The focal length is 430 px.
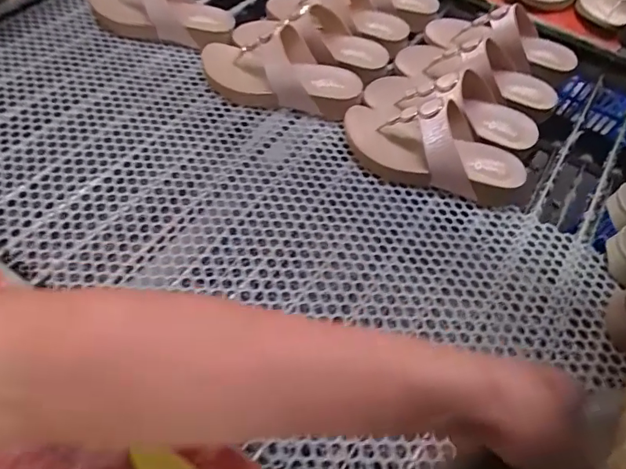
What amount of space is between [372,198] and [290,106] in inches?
7.32

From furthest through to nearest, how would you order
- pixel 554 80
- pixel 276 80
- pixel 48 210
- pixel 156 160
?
pixel 554 80 → pixel 276 80 → pixel 156 160 → pixel 48 210

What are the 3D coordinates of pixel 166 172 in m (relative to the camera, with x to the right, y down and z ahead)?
(-0.182, -0.077, 0.534)

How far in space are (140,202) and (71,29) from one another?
35.6 centimetres

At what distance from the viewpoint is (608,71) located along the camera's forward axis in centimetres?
71.6

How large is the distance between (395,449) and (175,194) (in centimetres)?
36.4

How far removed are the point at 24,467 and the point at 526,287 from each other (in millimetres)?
497

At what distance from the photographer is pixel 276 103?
59.5cm

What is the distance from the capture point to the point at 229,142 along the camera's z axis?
56.9 centimetres

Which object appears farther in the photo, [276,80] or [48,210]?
[276,80]

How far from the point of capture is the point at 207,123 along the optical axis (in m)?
0.583

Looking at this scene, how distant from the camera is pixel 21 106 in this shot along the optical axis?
56.7cm

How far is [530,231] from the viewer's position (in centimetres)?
53.0

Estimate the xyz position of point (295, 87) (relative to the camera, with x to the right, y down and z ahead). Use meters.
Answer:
(-0.024, -0.204, 0.595)

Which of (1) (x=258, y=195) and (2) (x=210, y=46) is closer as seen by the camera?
(1) (x=258, y=195)

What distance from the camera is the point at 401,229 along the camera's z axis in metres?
0.520

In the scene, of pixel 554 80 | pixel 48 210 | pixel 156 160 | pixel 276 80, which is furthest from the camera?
pixel 554 80

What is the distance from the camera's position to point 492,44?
0.603 metres

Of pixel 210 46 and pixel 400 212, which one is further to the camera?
pixel 210 46

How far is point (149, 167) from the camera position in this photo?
0.534m

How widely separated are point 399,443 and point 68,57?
0.666 meters

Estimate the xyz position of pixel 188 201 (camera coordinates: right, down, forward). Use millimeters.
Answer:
(-148, -40, 514)

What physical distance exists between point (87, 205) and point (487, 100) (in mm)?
517
